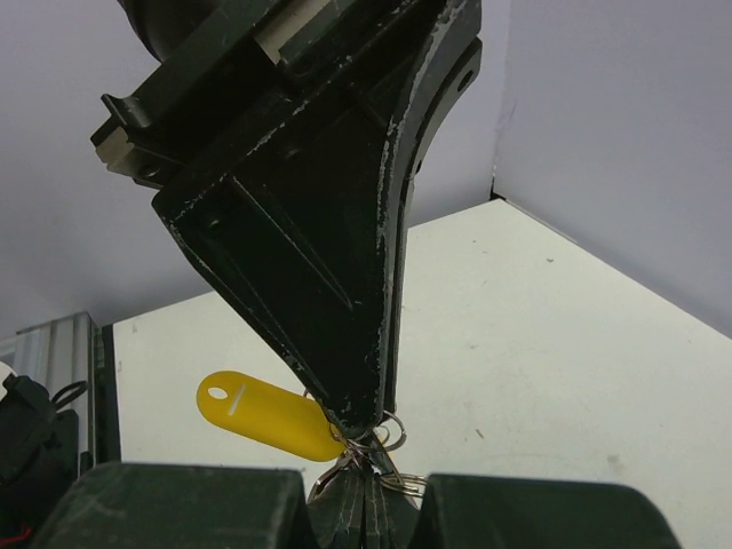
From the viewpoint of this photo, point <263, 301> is 4 inches away.
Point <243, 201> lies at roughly 4 inches from the camera.
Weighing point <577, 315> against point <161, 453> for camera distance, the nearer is point <161, 453>.
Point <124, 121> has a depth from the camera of 4 inches.
